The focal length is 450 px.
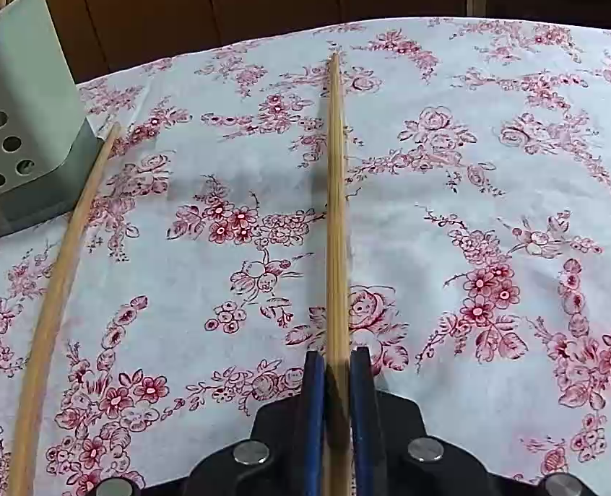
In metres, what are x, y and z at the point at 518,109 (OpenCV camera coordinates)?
(0.116, -0.077, 0.217)

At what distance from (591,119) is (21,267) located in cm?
30.8

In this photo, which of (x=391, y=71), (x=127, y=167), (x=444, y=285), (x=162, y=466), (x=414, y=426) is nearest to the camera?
(x=414, y=426)

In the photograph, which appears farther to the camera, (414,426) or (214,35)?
(214,35)

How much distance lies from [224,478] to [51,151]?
0.180 m

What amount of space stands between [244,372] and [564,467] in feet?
0.332

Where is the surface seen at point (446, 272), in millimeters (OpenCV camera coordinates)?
(49, 9, 151)

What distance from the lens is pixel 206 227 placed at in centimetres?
18.1

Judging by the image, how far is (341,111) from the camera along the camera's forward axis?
0.227m

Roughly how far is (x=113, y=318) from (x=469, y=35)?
29.2 cm

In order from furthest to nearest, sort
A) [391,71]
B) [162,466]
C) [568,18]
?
[568,18] → [391,71] → [162,466]

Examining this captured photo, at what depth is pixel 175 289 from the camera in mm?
161

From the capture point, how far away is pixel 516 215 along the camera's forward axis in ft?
0.540

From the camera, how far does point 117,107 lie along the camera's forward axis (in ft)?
0.872

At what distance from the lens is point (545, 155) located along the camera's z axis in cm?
18.8

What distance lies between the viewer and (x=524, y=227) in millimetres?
160

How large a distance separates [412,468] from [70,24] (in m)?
1.500

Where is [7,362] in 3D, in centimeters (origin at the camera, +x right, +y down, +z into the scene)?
(-12.1, 4.5, 14.6)

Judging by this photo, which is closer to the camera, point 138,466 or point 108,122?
point 138,466

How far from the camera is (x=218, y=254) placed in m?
0.170

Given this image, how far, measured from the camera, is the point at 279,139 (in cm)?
21.6

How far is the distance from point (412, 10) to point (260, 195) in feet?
4.406

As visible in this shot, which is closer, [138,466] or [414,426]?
[414,426]
